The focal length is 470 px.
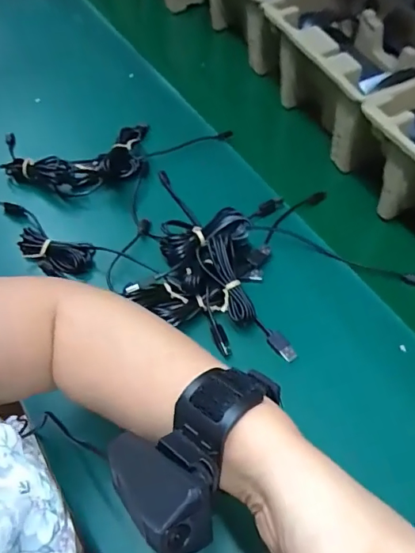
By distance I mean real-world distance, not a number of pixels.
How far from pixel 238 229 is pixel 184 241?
5.7 cm

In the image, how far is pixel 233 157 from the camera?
62.5 cm

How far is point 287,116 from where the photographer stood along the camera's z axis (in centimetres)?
69.5

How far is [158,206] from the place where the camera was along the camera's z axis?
591mm

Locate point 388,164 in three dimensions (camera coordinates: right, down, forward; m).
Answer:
(0.184, -0.111, 0.491)

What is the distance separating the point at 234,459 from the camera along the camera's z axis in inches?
8.28

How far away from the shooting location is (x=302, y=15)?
0.62m

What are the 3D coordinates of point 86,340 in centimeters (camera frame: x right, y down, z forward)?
(-7.1, 3.9, 27.4)

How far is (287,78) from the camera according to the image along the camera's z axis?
635mm

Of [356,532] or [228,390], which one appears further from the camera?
[228,390]

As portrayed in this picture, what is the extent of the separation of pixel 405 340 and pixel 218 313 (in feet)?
0.59

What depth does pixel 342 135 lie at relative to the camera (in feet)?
1.80

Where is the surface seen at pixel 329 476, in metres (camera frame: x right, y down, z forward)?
(0.051, 0.085, 0.189)

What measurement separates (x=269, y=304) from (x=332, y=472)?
0.29 metres

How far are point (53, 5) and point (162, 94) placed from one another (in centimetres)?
35.3

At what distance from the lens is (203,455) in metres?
0.22

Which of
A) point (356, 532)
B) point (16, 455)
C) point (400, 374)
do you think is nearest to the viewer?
point (356, 532)

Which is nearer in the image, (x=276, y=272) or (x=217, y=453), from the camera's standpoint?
(x=217, y=453)

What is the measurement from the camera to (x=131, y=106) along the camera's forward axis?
805 millimetres

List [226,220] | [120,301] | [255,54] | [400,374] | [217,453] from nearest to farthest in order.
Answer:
[217,453] → [120,301] → [400,374] → [226,220] → [255,54]

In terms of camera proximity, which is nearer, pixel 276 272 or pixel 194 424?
pixel 194 424

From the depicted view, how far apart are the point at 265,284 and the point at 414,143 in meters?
0.19

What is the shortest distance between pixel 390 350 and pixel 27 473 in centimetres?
33.4
